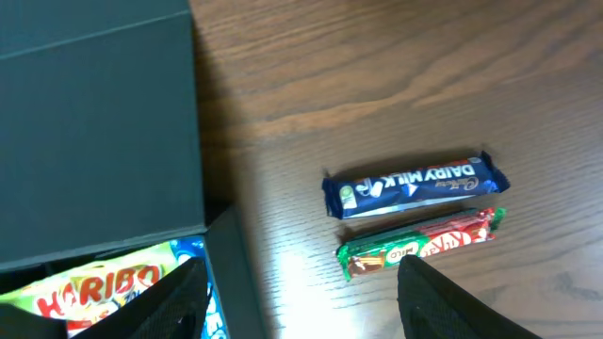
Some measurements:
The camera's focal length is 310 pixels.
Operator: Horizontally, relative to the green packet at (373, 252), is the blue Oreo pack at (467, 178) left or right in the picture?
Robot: Right
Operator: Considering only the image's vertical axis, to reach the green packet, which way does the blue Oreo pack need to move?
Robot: Down
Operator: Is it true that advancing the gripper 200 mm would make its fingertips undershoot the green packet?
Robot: No
